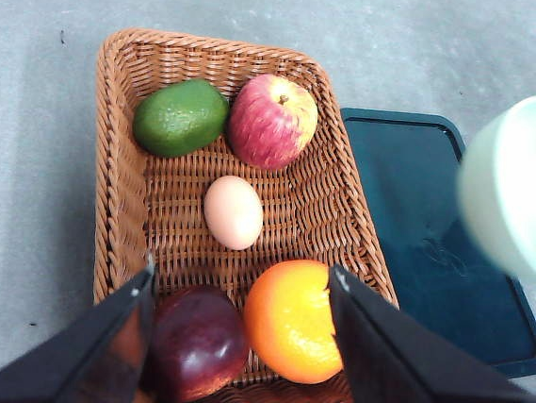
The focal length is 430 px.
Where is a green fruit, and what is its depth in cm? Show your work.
Pixel: (181, 119)
Edge pixels: (135, 137), (225, 99)
Size in pixels = sqrt((225 - 135)^2 + (137 - 99)^2) = 98 px
Physical size ≈ 7.7 cm
Distance from the camera = focal length * physical size / size in pixels = 430 * 7.7 / 98 = 33.8 cm
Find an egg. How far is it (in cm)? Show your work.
Pixel: (233, 211)
Edge pixels: (233, 176), (233, 248)
Size in pixels = 248 - 176 = 72 px
Physical size ≈ 5.6 cm
Distance from the camera = focal length * physical size / size in pixels = 430 * 5.6 / 72 = 33.4 cm
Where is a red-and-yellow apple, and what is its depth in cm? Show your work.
Pixel: (273, 120)
Edge pixels: (250, 164), (291, 82)
Size in pixels = sqrt((291 - 250)^2 + (164 - 82)^2) = 92 px
Physical size ≈ 7.5 cm
Distance from the camera = focal length * physical size / size in pixels = 430 * 7.5 / 92 = 35.1 cm
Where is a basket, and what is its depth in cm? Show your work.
Pixel: (150, 195)
Edge pixels: (97, 167), (356, 171)
Size in pixels = sqrt((356 - 97)^2 + (171 - 167)^2) = 259 px
Physical size ≈ 19.7 cm
Distance from the camera = focal length * physical size / size in pixels = 430 * 19.7 / 259 = 32.7 cm
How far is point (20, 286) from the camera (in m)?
0.290
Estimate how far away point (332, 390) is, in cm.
28.4
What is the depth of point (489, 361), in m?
0.371
